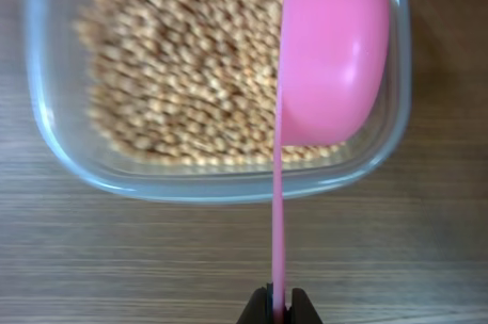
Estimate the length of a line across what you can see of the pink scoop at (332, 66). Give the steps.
Real span ≈ 3.2 cm
Endpoints: (280, 66), (383, 66)
Span in the image = 383 - 280 = 103 px
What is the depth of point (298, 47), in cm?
10.0
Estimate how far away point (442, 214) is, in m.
0.241
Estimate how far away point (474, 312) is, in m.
0.250
